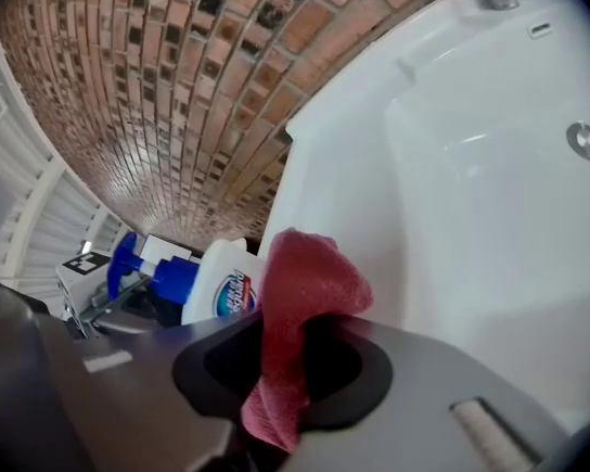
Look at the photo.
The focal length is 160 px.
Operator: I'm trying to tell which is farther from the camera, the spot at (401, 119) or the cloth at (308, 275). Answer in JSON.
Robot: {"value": "spot at (401, 119)"}
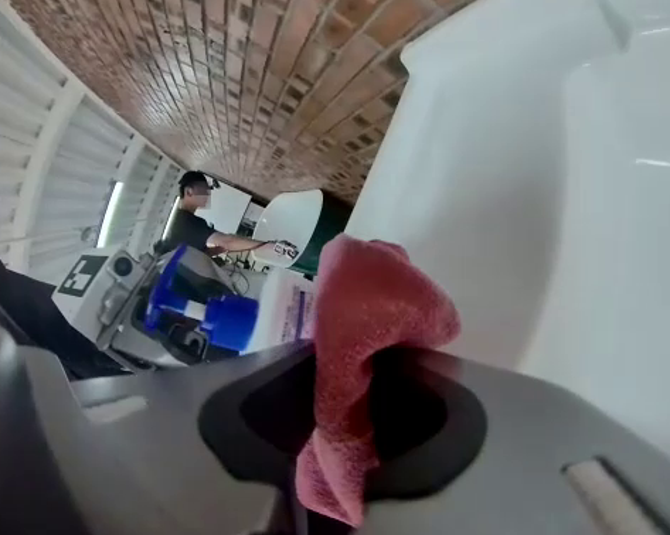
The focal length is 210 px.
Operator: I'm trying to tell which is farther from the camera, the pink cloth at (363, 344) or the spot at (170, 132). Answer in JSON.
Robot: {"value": "spot at (170, 132)"}
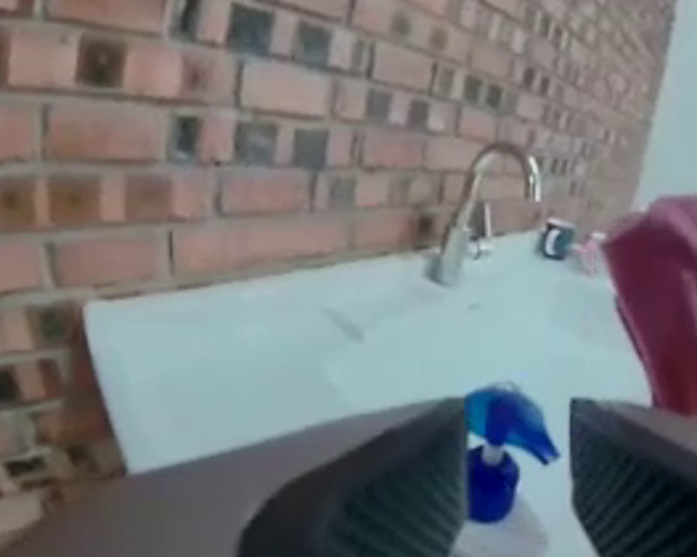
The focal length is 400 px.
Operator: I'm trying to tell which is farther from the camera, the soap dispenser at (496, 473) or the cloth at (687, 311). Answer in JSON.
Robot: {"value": "soap dispenser"}
